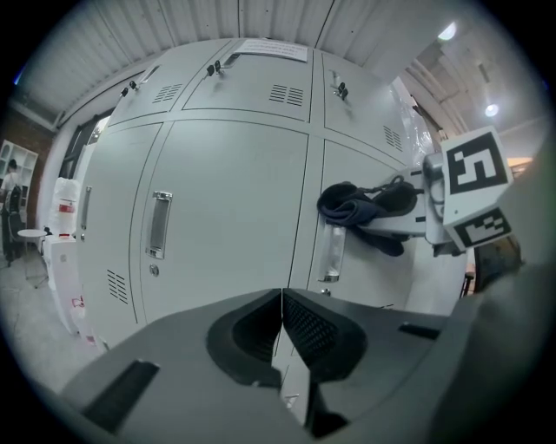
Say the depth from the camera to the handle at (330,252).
204 millimeters
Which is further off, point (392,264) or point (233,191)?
Point (392,264)
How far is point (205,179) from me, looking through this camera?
182 millimeters
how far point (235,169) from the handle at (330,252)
202 millimeters
